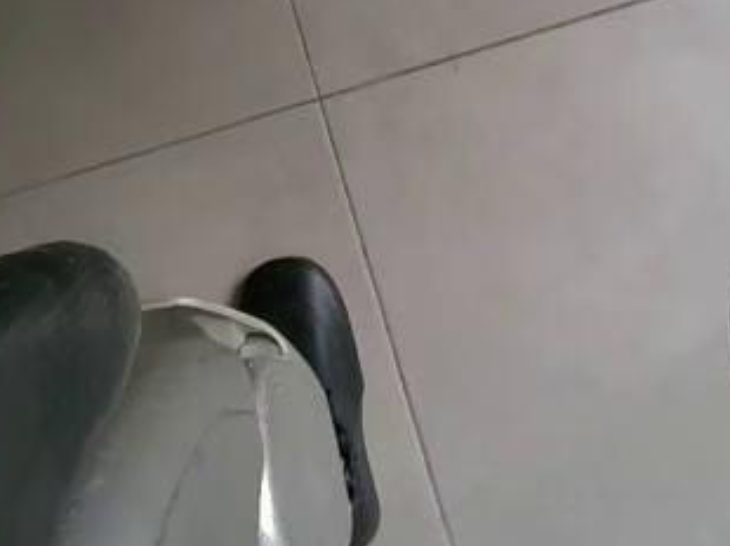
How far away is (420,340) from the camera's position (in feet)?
2.079

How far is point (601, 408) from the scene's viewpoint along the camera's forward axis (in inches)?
24.70

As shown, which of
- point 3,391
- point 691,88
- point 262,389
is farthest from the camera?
point 691,88

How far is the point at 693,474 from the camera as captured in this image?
626mm

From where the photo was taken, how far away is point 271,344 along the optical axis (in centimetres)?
35.0

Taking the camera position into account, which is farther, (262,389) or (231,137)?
(231,137)

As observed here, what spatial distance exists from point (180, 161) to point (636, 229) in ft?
0.998

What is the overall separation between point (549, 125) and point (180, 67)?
24.7 centimetres

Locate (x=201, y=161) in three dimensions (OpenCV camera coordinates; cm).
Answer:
(-10.8, -7.5, 63.1)

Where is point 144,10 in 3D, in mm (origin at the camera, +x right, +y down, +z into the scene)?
(-146, -175, 625)

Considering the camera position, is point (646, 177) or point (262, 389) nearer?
point (262, 389)

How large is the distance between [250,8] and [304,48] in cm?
4.5

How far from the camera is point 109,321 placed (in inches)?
4.00

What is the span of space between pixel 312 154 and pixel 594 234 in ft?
0.632

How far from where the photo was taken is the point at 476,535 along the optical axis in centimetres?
64.2

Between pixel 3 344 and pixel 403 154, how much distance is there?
0.557 meters

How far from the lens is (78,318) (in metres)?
0.091

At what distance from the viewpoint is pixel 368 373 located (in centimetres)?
64.0

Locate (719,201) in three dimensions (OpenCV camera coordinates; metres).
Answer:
(0.231, -0.047, 0.611)

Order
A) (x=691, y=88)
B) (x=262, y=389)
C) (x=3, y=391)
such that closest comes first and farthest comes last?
(x=3, y=391)
(x=262, y=389)
(x=691, y=88)

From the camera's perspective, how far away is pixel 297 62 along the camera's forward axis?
621 mm

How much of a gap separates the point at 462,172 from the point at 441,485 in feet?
0.683

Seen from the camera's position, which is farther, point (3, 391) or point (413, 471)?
point (413, 471)
